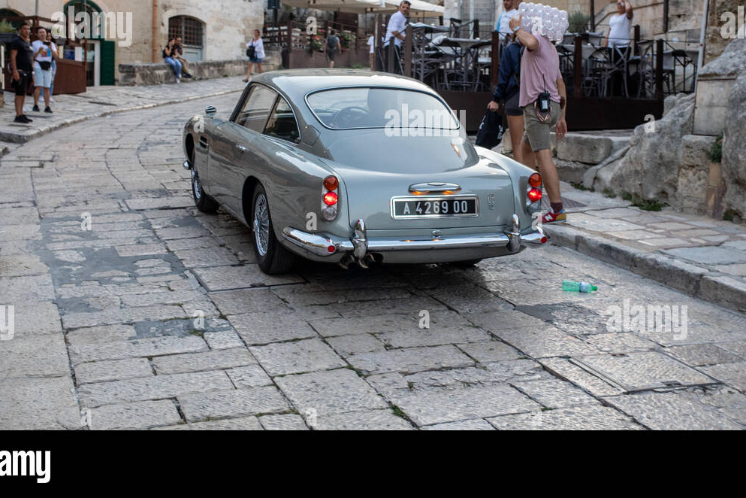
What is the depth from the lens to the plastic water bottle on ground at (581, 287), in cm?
604.7
